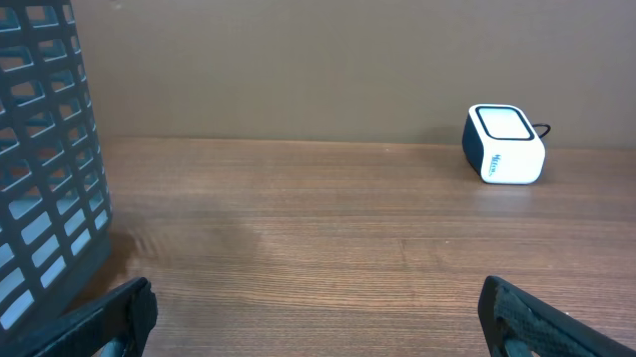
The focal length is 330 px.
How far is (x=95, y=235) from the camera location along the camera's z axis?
1.025 ft

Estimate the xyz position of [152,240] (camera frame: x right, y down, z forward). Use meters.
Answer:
(-0.190, 0.072, 0.373)

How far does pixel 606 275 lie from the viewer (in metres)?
0.330

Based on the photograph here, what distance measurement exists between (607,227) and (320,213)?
1.175ft

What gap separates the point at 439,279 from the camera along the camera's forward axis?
32.5cm

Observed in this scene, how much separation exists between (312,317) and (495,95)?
0.510 m

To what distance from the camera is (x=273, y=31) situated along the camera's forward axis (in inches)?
21.55

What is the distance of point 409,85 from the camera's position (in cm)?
57.8

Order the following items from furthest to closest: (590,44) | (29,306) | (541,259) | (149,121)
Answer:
(149,121) > (590,44) > (541,259) > (29,306)

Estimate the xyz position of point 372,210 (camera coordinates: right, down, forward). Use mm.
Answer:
(71, 42, 428)

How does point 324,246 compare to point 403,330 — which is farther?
point 324,246

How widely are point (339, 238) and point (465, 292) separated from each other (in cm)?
14.2

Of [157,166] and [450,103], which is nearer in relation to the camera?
[157,166]

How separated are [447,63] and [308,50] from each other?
9.39 inches

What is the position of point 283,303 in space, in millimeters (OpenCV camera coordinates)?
(-31, 115, 299)

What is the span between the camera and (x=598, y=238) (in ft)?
1.247

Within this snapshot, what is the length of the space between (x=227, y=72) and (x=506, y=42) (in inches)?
18.83

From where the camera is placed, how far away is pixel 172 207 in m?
0.429

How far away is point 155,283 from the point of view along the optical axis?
1.040ft

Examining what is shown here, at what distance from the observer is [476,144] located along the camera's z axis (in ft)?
1.643

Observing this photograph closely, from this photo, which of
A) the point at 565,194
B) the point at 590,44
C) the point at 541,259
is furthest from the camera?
the point at 590,44

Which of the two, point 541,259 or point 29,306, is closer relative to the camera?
point 29,306

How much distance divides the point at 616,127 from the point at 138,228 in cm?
80.4
